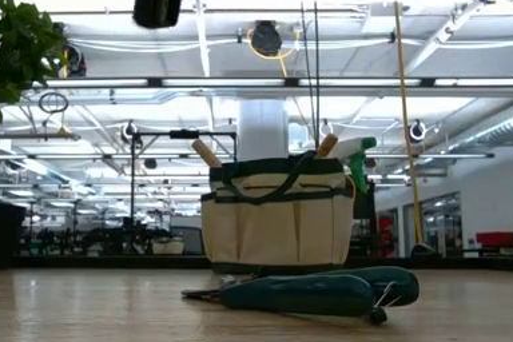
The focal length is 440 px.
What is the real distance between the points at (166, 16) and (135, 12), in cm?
3.4
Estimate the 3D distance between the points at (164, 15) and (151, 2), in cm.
3.2
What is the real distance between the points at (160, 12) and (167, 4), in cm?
0.9
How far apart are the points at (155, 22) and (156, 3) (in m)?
0.015
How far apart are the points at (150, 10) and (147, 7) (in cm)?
0.3
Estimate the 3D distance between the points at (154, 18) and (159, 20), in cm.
2.2
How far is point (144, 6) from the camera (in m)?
0.365
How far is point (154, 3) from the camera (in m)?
0.361
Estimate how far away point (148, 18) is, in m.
0.368
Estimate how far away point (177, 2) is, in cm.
41.0
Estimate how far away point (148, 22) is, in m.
0.370
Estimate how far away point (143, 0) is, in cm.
36.3
